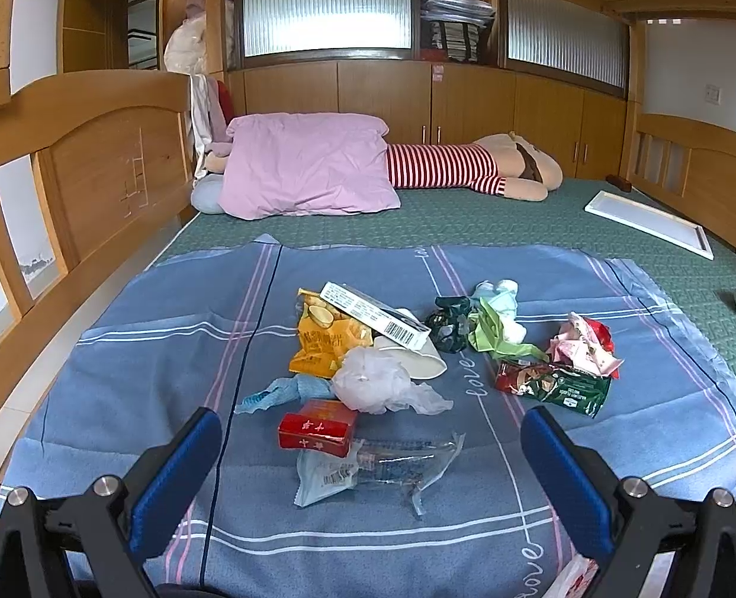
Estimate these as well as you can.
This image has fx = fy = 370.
does the camera sit more than 1100 millimeters from the spot at (x=622, y=318)
(1) Yes
(2) No
=> (2) No
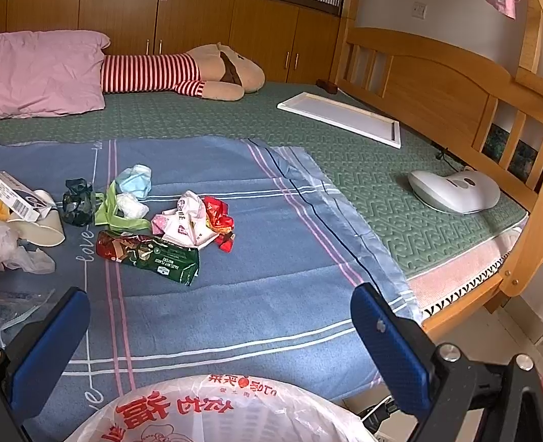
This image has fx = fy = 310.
does the camera sit more than 2100 millimeters from the spot at (x=153, y=96)
(1) Yes
(2) No
=> (2) No
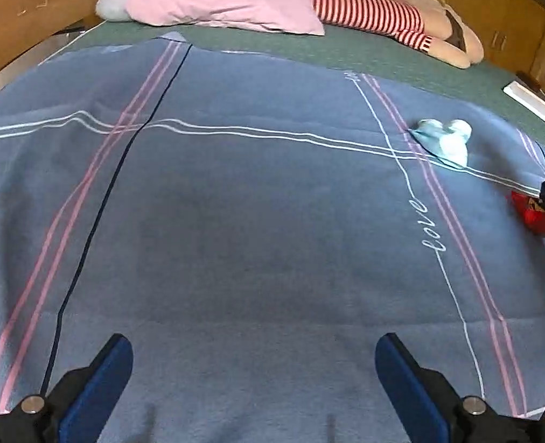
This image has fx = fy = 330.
does the camera sit more than 300 millimeters from the spot at (x=125, y=264)
(1) No
(2) Yes
=> (1) No
